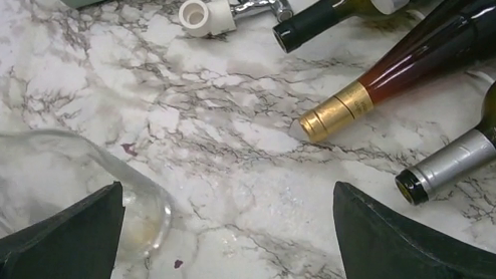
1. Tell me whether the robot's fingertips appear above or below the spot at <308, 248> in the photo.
Above.
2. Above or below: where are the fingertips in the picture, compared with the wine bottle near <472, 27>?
Below.
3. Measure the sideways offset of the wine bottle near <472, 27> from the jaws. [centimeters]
19.3 cm right.
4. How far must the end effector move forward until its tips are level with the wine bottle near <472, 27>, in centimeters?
19.1 cm.
